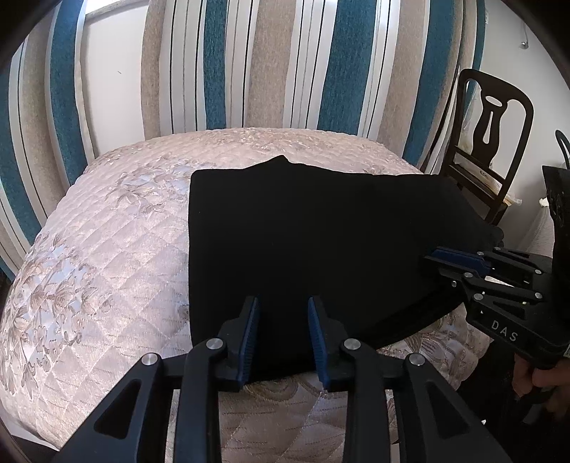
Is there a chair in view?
Yes, a dark wooden one.
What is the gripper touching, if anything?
It seems to be at the black fabric's edge.
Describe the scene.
A bed with a pale pink quilted, floral cover has a large piece of black fabric spread over it. Striped curtains in blue, white and beige hang behind the bed, and a dark wooden chair stands at the right. Black gripper fingers reach in from the bottom, and another black device with a hand near it is at the right edge.
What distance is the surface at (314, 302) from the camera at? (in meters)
0.111 metres.
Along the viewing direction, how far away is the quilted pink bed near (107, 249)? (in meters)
0.150 metres.
